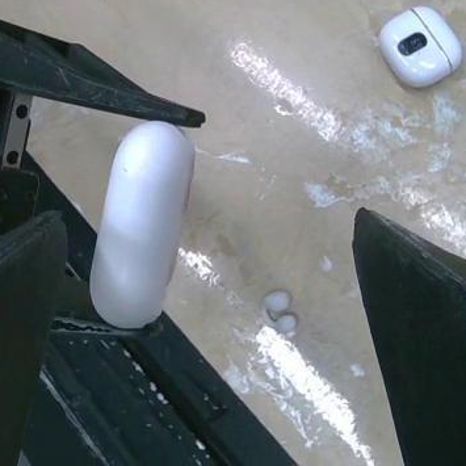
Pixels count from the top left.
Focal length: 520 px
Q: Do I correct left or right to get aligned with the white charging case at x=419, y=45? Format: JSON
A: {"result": "right"}
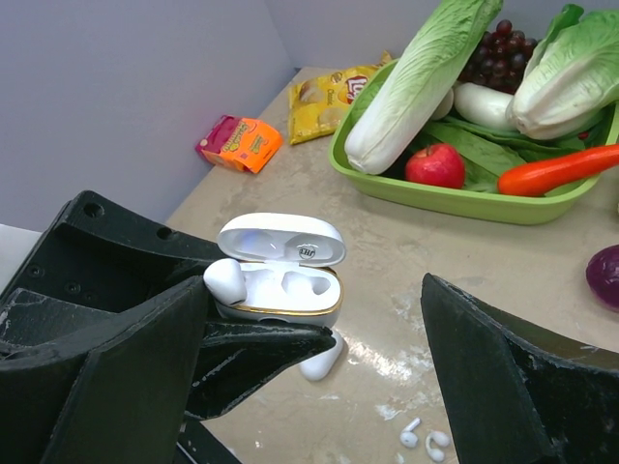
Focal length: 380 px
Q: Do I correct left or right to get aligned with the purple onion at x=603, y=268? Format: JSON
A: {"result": "right"}
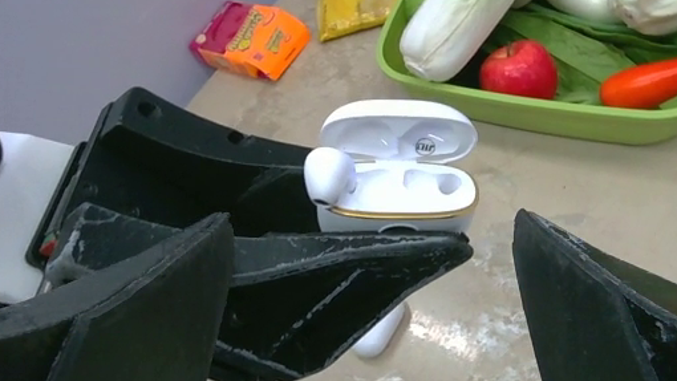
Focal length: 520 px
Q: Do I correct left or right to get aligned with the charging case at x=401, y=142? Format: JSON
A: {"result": "right"}
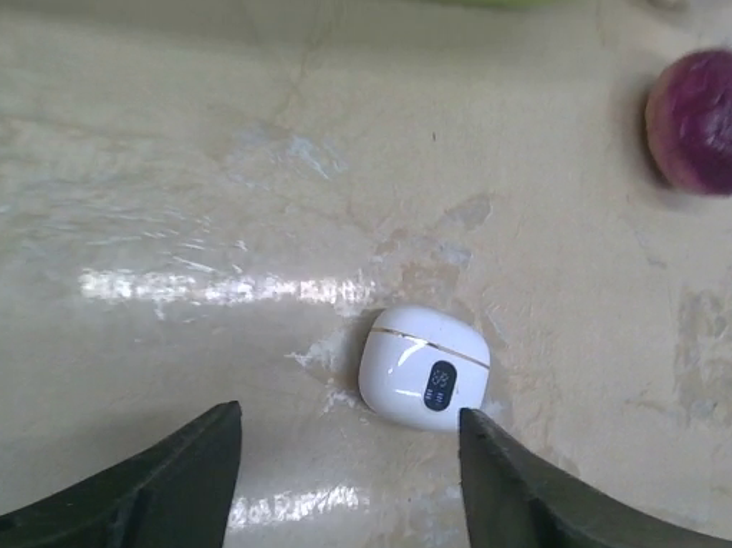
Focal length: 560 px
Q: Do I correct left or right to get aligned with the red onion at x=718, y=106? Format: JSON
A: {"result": "right"}
